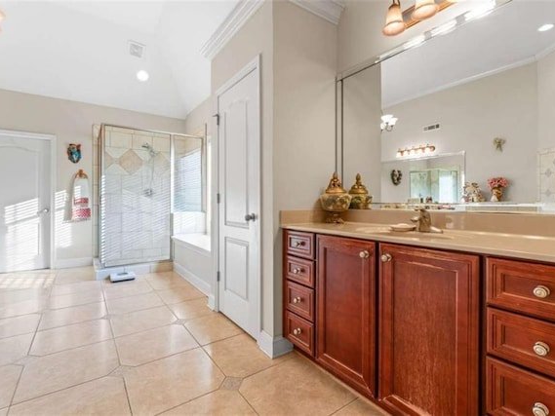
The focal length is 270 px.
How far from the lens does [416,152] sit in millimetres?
1832

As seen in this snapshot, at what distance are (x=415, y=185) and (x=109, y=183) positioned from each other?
3983mm

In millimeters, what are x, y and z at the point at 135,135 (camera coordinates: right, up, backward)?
(-2187, 1111, -4203)

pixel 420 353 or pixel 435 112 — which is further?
pixel 435 112

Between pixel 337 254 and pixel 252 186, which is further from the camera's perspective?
pixel 252 186

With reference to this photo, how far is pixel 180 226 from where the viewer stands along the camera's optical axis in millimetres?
4447

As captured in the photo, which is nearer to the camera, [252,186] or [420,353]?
[420,353]

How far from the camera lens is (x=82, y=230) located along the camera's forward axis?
4.40 m

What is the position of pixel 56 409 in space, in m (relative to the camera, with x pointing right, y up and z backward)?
(-1.12, -1.03, -1.39)

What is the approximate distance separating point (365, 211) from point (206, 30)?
2672mm

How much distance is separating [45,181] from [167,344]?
3792 millimetres

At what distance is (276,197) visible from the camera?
1906mm

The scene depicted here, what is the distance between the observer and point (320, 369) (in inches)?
68.5

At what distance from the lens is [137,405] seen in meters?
1.42

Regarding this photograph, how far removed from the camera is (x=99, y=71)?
4.15 m

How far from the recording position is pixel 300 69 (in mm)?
2012

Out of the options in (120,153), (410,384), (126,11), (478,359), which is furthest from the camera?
(120,153)

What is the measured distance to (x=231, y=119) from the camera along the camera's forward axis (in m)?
2.39

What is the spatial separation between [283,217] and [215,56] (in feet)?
6.10

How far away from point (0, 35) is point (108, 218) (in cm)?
262

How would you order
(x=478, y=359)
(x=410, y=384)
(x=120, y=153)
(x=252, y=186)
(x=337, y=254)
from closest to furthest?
1. (x=478, y=359)
2. (x=410, y=384)
3. (x=337, y=254)
4. (x=252, y=186)
5. (x=120, y=153)

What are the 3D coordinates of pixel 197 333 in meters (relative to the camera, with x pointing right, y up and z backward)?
(-0.65, -1.02, -2.22)

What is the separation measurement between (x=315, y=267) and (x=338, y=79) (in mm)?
1518
